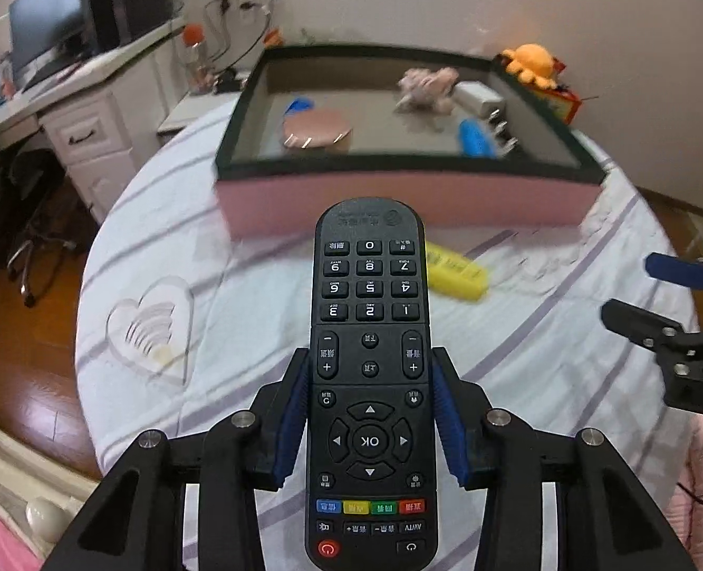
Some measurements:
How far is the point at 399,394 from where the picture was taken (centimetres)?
10.3

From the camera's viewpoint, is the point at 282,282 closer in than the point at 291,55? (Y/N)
Y

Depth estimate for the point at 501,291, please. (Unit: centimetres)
18.8

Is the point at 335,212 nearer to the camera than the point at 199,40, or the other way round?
point at 335,212

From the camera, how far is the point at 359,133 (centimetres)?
26.9

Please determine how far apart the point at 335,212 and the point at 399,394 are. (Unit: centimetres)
8.1

